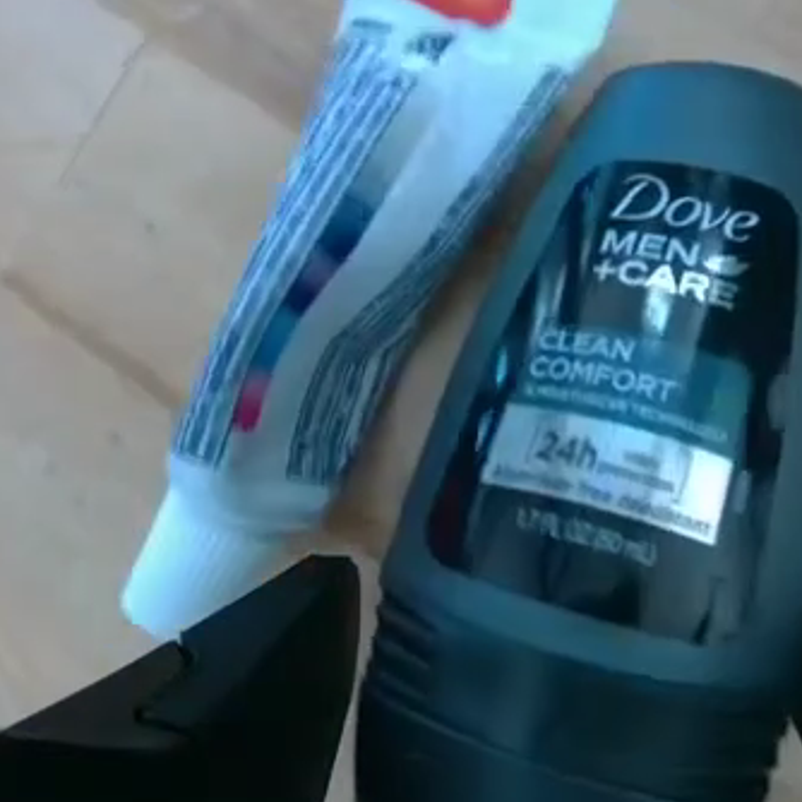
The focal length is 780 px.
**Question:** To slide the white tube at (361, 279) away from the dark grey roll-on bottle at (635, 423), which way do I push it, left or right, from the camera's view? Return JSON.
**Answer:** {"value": "left"}

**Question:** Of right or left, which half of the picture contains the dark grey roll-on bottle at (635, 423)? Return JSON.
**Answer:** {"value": "right"}

